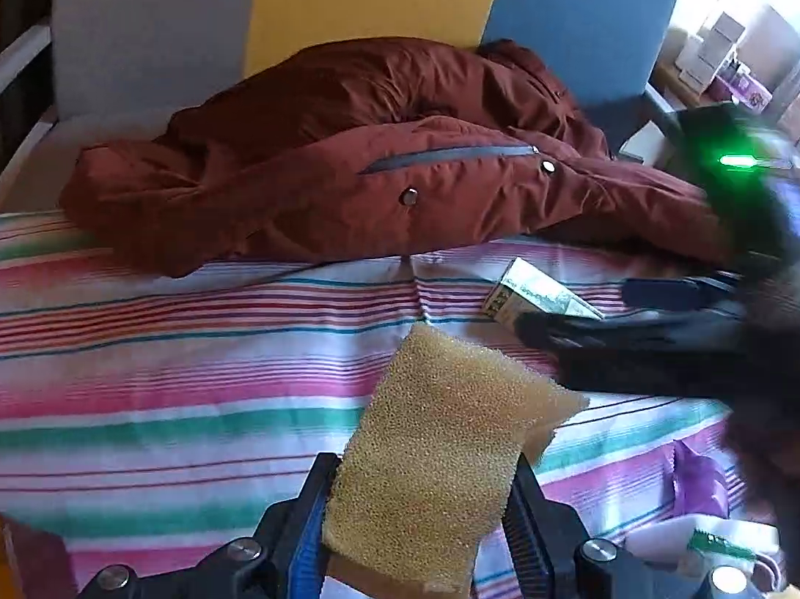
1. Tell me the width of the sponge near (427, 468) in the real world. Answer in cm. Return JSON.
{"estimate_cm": 4.0}
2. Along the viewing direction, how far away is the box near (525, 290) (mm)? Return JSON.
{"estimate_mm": 265}
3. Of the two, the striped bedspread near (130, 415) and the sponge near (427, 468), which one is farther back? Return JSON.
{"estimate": "striped bedspread"}
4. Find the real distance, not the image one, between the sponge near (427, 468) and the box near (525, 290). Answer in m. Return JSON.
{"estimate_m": 0.184}
